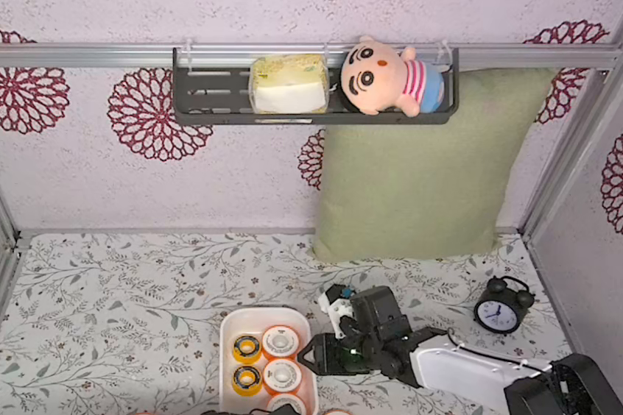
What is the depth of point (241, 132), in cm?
109.8
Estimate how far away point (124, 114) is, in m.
1.059
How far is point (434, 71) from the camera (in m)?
0.901
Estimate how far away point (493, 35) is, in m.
0.965
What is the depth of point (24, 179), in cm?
116.2
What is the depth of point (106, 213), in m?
1.242
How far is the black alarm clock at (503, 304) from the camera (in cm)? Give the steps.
Edge pixels: (487, 328), (519, 279)
Physical span ≈ 11.0 cm
Span in pixels = √((519 - 487)² + (328 - 279)²) = 59 px
Focal length ≈ 550 px
Depth = focal length × physical span / span in pixels = 550 × 11.0 / 59 = 102.5 cm
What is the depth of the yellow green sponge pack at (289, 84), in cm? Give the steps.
Edge pixels: (289, 54), (289, 114)
Physical span ≈ 10.1 cm
Span in pixels = 114 - 54 = 60 px
Depth = focal length × physical span / span in pixels = 550 × 10.1 / 60 = 92.6 cm
